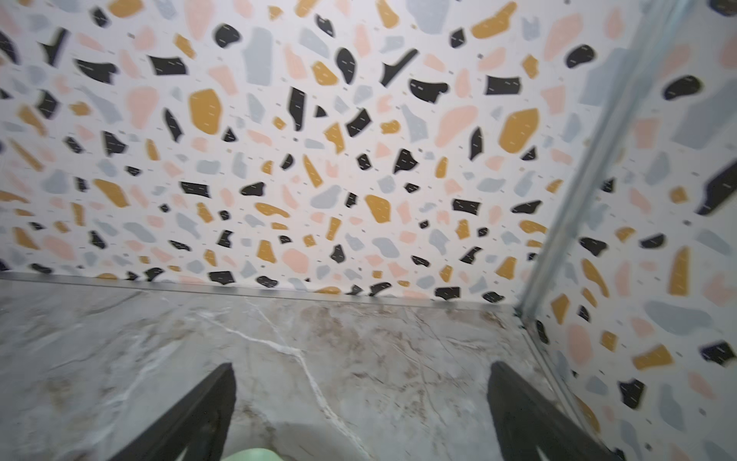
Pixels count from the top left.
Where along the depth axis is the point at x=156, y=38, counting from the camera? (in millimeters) roughly 369 mm
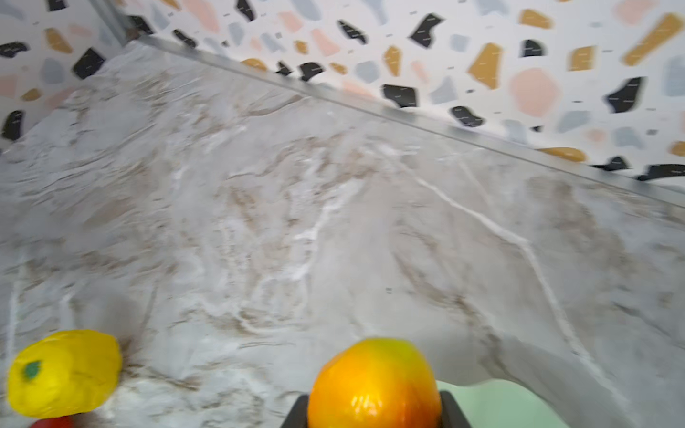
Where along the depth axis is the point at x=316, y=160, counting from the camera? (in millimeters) roughly 432 mm
